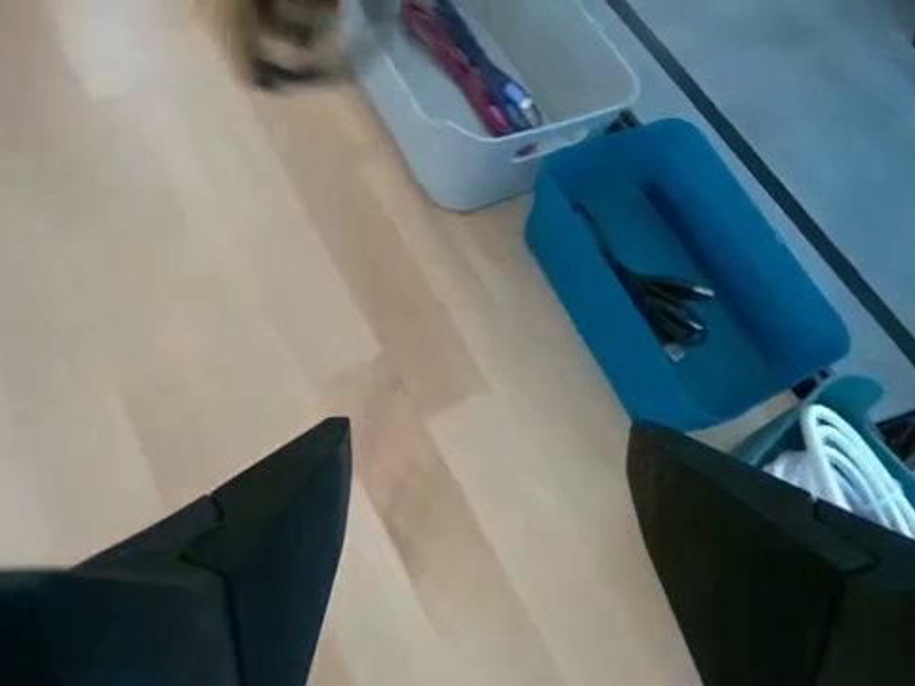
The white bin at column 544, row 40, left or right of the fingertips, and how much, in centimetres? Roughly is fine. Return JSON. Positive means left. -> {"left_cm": -7}
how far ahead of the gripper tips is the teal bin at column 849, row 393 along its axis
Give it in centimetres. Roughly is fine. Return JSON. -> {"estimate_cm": 22}
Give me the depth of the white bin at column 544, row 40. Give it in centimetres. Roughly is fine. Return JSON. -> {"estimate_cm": 45}
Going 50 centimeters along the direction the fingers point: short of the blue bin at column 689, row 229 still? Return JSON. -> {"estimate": false}
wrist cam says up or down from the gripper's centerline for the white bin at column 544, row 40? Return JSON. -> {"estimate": "up"}
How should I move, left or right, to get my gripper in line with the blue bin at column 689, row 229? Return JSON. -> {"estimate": "right"}
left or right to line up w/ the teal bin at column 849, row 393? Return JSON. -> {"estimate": "right"}
